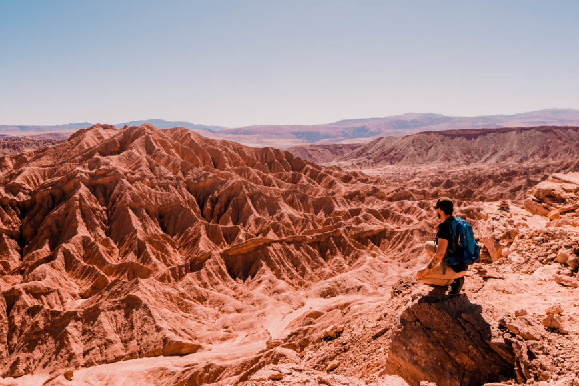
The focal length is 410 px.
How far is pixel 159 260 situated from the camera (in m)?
56.2

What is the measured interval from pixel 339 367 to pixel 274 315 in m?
31.4

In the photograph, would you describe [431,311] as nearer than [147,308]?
Yes

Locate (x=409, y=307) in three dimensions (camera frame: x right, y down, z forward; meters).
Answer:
(2.58, 2.44, 8.56)

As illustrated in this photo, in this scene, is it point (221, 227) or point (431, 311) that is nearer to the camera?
point (431, 311)

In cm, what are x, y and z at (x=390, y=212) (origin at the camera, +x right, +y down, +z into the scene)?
(1922, 371, 7635)

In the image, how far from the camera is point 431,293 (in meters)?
8.47

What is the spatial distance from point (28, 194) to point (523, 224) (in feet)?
222

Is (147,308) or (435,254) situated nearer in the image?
(435,254)

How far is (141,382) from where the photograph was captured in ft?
97.3

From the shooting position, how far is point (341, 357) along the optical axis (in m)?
13.0

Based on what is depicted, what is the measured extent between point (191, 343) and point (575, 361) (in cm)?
3378

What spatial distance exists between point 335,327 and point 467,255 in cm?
1035

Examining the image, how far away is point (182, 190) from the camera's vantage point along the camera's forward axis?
69.8 m

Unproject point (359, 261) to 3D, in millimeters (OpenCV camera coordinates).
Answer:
(10009, 9774, 57701)

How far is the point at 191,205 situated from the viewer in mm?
68350

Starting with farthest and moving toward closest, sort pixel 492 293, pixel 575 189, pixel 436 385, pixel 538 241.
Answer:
1. pixel 575 189
2. pixel 538 241
3. pixel 492 293
4. pixel 436 385

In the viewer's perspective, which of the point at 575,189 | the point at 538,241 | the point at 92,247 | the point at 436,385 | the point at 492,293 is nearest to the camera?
the point at 436,385

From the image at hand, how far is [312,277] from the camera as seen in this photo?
2145 inches

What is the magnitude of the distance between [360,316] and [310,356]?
3258 mm

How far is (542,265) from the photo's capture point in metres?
11.8

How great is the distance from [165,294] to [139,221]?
70.4 ft

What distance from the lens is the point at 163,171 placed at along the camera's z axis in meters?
72.6
